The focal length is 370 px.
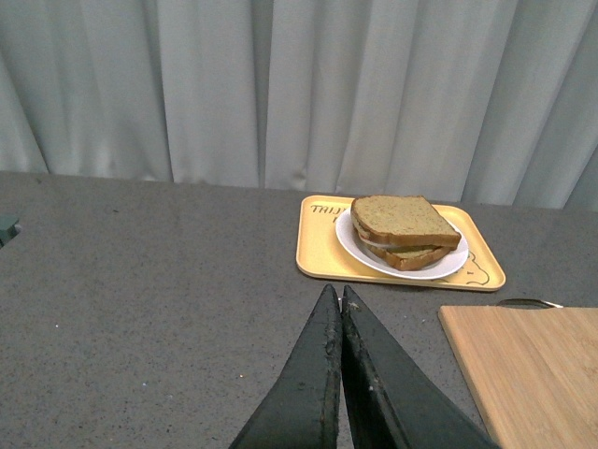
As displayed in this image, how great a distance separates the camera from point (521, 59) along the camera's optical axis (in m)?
0.617

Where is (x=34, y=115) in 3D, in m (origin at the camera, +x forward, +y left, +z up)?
(0.696, 0.498, 0.216)

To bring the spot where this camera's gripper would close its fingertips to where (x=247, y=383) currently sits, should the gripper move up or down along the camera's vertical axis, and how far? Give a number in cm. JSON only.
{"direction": "down", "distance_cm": 14.0}

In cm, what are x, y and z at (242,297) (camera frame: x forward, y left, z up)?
(49.2, 7.4, -8.9)

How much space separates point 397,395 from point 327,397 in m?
0.012

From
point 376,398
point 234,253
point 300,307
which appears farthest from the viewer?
point 234,253

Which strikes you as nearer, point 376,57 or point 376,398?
point 376,398

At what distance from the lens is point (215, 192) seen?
743 millimetres

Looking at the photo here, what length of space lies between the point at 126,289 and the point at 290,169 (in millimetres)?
371

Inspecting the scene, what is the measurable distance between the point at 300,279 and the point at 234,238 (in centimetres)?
14.3

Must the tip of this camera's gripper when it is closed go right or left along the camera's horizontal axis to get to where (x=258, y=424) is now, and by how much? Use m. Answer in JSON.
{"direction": "left", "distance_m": 0.017}

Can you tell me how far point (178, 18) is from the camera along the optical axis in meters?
0.579

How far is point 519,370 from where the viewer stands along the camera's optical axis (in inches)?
15.77

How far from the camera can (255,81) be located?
649 mm

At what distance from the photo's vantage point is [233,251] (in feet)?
1.896

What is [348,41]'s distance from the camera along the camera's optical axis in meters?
0.595

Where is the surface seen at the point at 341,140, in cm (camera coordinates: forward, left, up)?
(69.2, -8.0, 16.5)

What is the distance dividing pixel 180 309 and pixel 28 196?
0.452m

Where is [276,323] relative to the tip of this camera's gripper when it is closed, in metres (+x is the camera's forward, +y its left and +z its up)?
(0.354, 0.038, -0.095)

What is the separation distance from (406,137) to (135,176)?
0.539 metres

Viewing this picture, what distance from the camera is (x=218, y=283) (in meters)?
0.513

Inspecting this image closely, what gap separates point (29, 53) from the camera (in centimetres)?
63.3

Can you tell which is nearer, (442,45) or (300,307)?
(300,307)

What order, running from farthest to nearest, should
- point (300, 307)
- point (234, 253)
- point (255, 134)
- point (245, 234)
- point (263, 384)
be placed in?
1. point (255, 134)
2. point (245, 234)
3. point (234, 253)
4. point (300, 307)
5. point (263, 384)

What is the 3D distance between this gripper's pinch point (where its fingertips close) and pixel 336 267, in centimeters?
45.6

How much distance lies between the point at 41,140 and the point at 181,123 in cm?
29.3

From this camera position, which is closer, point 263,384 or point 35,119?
point 263,384
